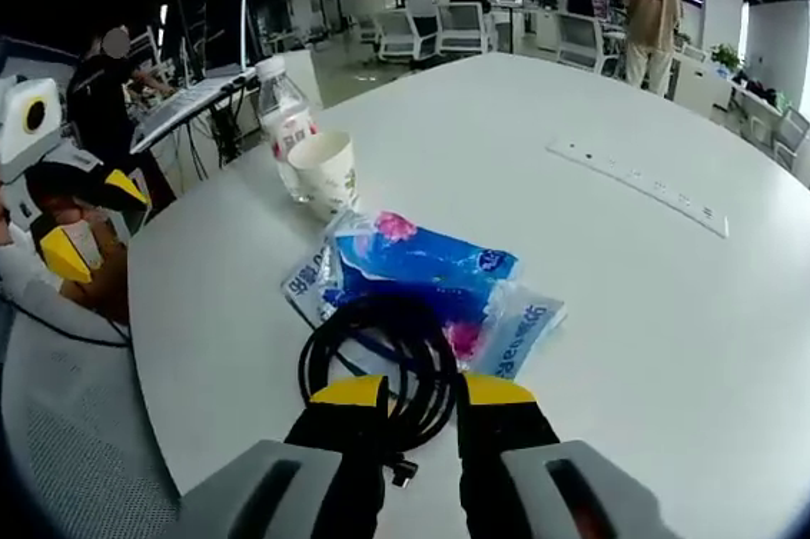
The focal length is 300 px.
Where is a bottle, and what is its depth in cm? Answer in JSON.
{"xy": [286, 119], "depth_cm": 27.6}
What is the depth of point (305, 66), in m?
1.616
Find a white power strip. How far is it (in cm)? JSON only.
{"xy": [576, 152], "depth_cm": 37.2}
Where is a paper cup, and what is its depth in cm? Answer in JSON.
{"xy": [334, 162], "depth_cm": 26.1}
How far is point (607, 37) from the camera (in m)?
1.751
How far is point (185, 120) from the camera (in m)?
0.361
